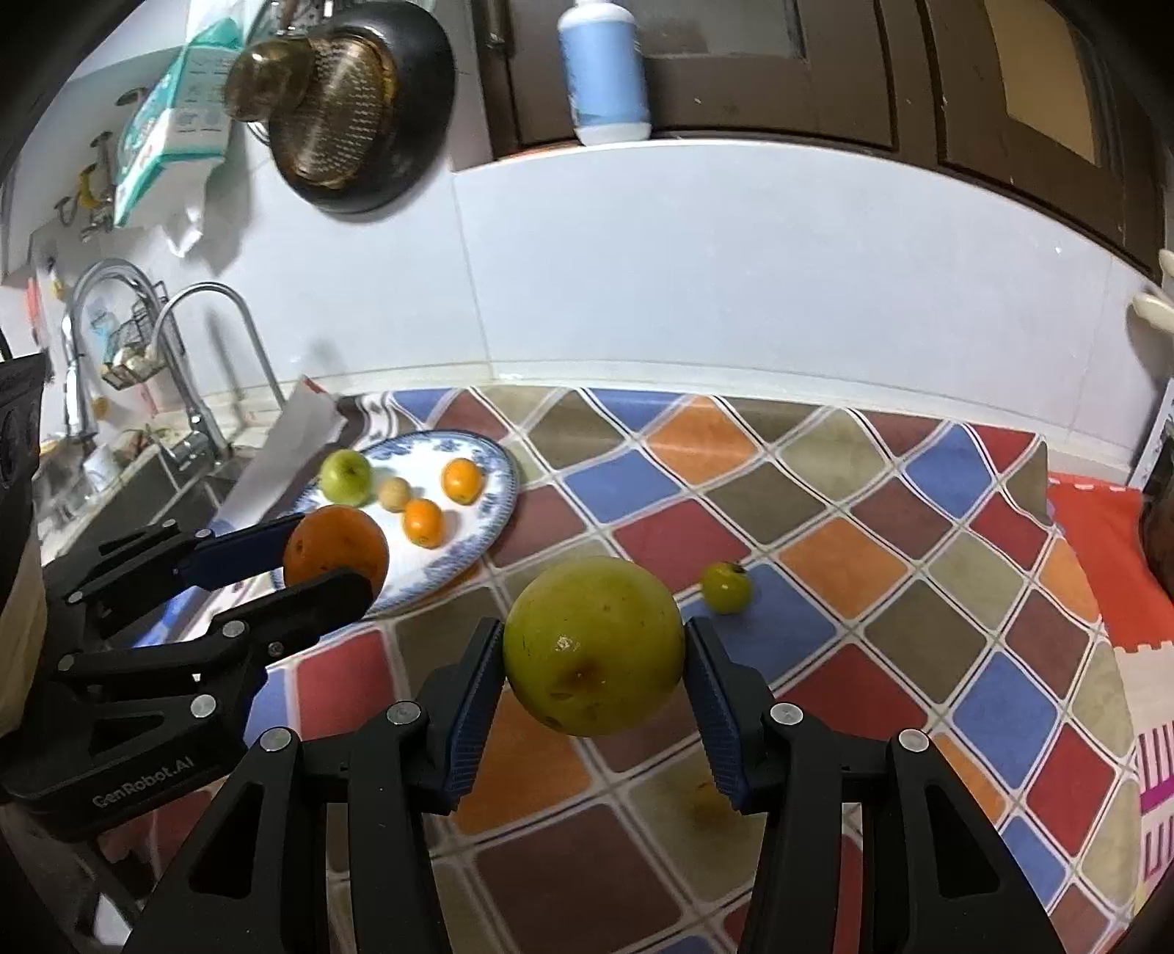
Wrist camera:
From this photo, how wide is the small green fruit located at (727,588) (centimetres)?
2.8
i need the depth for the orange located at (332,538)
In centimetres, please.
12.9
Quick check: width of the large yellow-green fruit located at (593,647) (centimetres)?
4.4
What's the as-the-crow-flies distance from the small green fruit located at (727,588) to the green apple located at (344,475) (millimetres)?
300
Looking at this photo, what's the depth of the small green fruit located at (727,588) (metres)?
0.228
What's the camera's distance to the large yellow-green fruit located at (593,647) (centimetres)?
9.5
